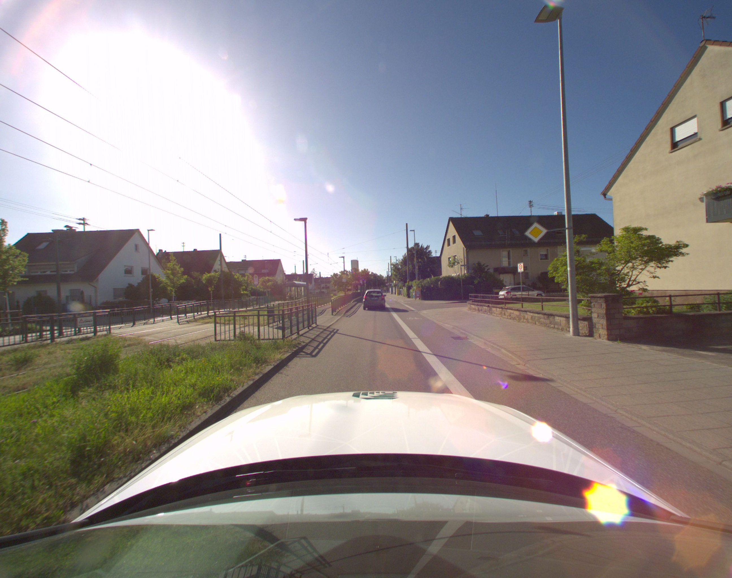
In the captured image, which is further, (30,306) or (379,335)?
(30,306)

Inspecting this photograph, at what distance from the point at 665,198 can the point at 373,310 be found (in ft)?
54.6

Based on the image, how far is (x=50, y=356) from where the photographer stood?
6.93 meters

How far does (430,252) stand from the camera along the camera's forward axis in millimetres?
48877

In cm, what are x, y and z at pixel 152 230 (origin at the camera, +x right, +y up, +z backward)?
(-2264, 579, -2834)

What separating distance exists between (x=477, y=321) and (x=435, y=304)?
13.5 m

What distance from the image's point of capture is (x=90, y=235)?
32.4m

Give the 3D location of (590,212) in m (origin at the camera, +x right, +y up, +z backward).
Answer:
(30.39, 10.15, -37.88)

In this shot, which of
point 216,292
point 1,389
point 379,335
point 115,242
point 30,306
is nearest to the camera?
point 1,389

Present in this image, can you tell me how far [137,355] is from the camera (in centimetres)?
538

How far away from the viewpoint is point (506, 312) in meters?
11.6

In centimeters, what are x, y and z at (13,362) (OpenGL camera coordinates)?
(-891, -185, -682)

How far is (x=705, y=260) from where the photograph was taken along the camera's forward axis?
11.7 m

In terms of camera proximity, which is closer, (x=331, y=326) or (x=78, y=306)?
(x=331, y=326)

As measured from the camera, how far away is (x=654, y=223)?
13.6m

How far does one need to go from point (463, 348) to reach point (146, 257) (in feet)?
136

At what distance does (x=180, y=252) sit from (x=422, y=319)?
53.4 meters

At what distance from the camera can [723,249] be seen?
11109 mm

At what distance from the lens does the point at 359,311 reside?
19.3 meters

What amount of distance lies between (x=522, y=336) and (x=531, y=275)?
29.5 m

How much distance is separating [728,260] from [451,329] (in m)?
11.6

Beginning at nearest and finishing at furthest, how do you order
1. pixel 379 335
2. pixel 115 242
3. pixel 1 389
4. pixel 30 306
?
pixel 1 389 < pixel 379 335 < pixel 30 306 < pixel 115 242

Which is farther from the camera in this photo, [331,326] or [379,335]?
[331,326]
